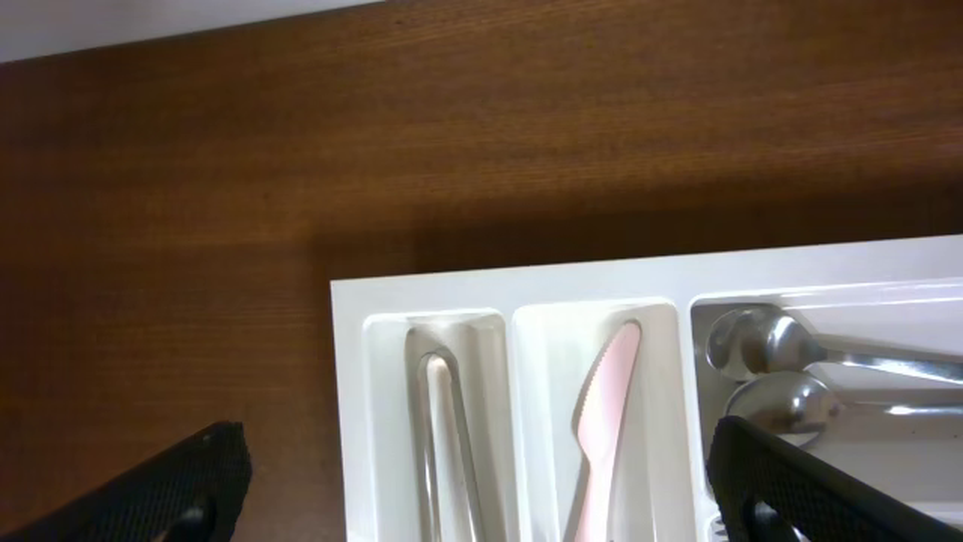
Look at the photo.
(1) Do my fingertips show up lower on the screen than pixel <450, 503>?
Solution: Nope.
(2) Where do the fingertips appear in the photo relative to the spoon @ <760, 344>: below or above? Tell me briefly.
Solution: The fingertips appear below the spoon @ <760, 344> in the photo.
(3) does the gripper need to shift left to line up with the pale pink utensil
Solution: Nope.
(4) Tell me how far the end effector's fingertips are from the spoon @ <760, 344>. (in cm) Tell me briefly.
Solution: Estimated at 21.7 centimetres.
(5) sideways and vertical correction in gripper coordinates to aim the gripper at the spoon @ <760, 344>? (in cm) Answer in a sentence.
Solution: It's 14.7 centimetres to the right and 7.4 centimetres down in the gripper's frame.
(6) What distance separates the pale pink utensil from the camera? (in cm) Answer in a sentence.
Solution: I'd estimate 27.7 centimetres.
